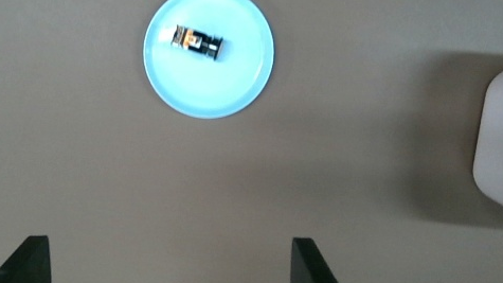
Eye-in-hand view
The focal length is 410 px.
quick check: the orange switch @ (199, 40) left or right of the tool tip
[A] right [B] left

[A]

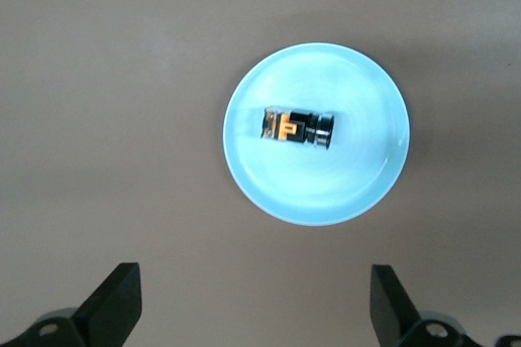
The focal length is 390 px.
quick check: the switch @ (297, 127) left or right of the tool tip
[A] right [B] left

[A]

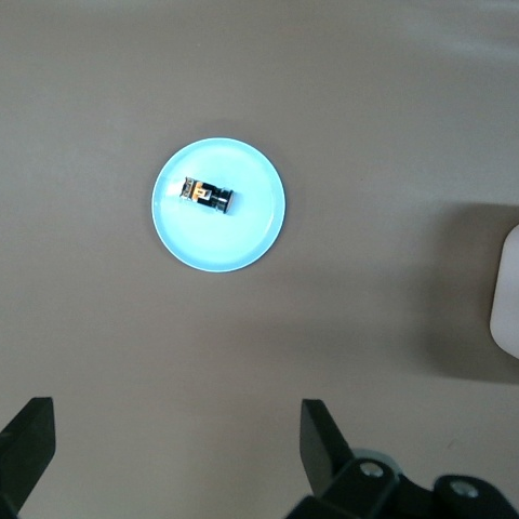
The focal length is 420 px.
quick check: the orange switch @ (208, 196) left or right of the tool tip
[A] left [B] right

[B]

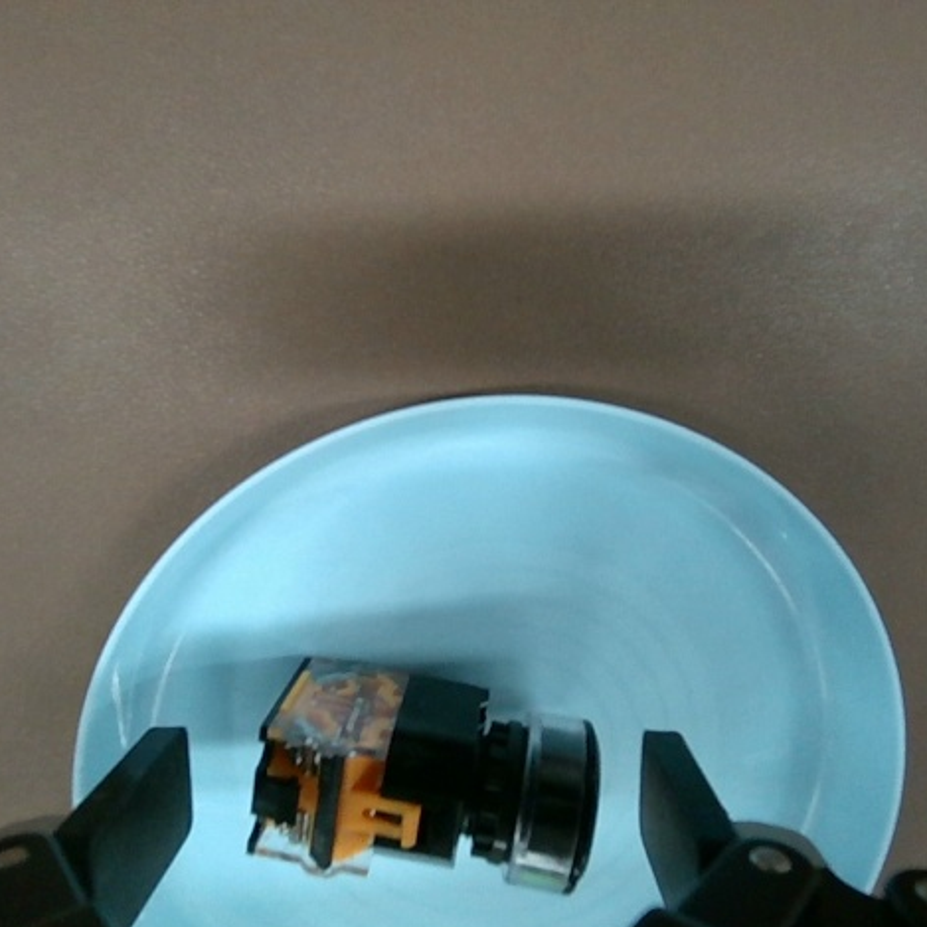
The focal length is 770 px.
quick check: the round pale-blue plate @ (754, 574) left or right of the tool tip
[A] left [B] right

[B]

